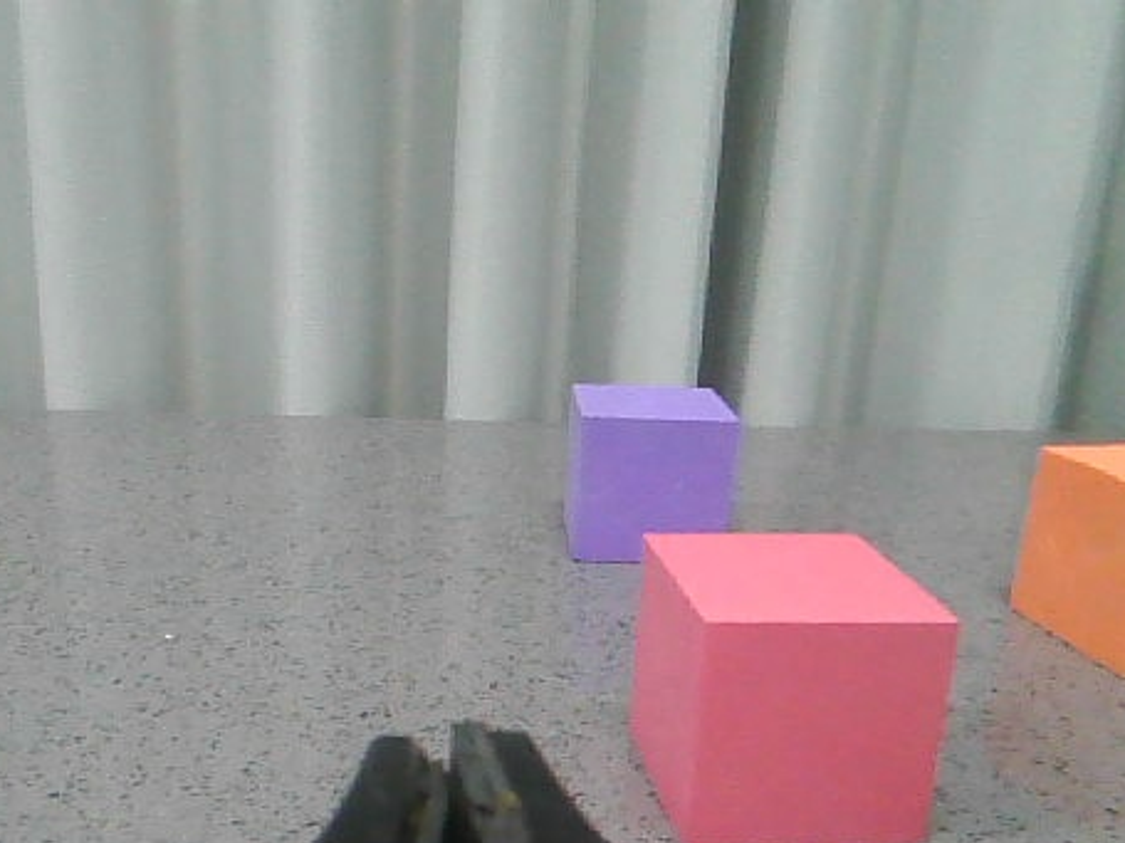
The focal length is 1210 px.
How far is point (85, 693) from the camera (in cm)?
36.4
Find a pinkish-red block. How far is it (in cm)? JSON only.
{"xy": [792, 656], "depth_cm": 27.9}
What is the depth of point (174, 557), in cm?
47.8
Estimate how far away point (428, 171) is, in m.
0.691
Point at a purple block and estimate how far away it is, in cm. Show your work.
Pixel: (653, 451)
Opposite edges: (569, 473), (733, 473)
Apparent size = 733 - 569 = 164 px
Physical size ≈ 6.3 cm
Depth = focal length · physical size / apparent size = 1210 · 6.3 / 164 = 46.5 cm
